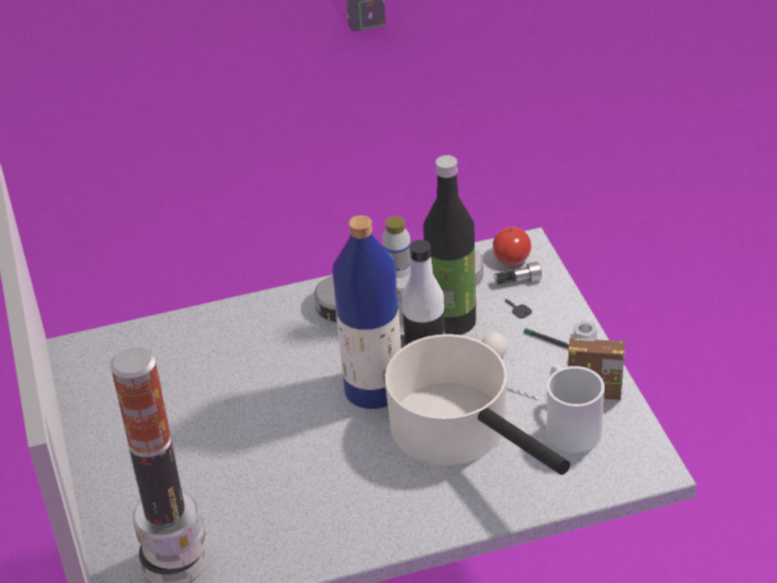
From where the camera sits, does the mug at (574, 408) lie nearer than the bolt at (520, 274)? Write 1 for yes and 0 for no.

1

Which has the larger depth value, the spot at (463, 562) or the bottle at (365, 315)?

spot at (463, 562)

Out of the pot at (453, 391) and the spot at (509, 217), which one is the farther away?

spot at (509, 217)

What distance is the spot at (635, 465) from the camera at, in meters? Round it. Just the number.

2.2

Does the spot at (400, 342) fall at a range of less than 3.3 metres from the camera? Write 1 for yes and 0 for no.

1

depth from camera for the spot at (518, 311)
Answer in meters. Round it. Just the number.

2.4

